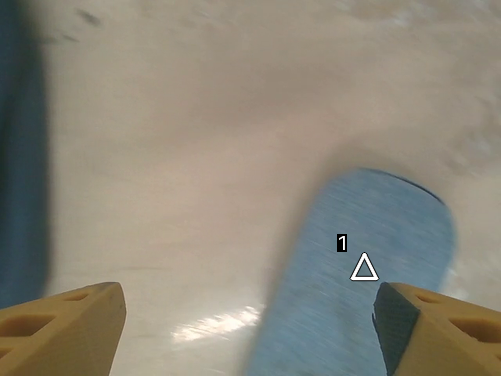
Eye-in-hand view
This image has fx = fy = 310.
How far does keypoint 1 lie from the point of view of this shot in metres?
approximately 0.153 m

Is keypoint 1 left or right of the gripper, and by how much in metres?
right by 0.056 m

